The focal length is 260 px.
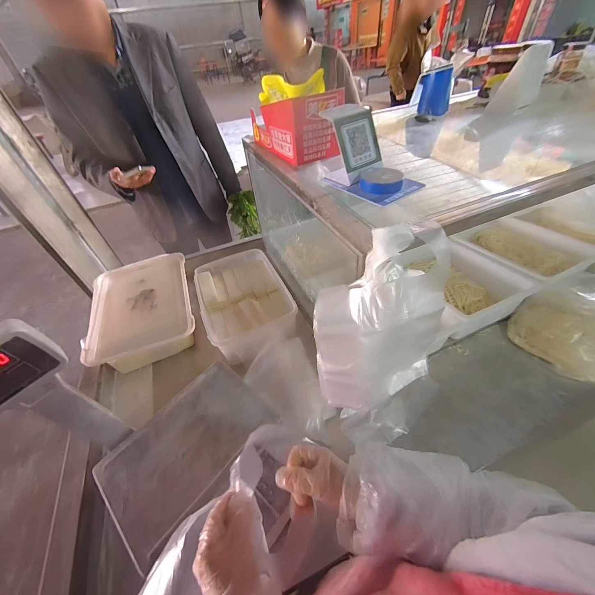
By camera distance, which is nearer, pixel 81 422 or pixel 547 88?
pixel 81 422

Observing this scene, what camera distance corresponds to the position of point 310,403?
63.2cm

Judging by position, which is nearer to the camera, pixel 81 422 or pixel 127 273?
pixel 81 422

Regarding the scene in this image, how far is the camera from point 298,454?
0.342 meters

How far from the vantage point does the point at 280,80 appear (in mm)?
538

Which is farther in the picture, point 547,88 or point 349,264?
point 547,88

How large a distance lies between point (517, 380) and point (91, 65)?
159.5 cm

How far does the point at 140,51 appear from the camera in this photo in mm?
899

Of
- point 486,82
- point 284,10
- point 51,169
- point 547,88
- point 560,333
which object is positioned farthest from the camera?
point 284,10

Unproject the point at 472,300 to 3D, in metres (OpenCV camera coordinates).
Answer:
(0.526, 0.008, 0.794)

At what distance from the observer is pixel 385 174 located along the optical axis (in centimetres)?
49.7

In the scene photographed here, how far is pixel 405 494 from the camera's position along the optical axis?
0.290 metres

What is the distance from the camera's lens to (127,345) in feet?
2.225

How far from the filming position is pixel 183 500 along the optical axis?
1.500ft

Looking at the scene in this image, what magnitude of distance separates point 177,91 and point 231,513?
4.310 feet

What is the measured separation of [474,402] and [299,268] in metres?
0.565

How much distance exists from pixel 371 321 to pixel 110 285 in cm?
83.3

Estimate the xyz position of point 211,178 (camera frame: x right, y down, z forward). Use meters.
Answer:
(-0.402, -0.558, 1.241)

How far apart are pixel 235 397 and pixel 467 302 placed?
70.6cm

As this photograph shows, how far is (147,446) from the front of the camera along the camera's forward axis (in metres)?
0.521

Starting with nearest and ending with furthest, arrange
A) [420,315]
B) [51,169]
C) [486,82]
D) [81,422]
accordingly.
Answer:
1. [420,315]
2. [81,422]
3. [51,169]
4. [486,82]

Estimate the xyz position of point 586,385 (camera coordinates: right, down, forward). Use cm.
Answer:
(70.1, 21.5, 64.1)

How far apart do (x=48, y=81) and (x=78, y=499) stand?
4.048 feet
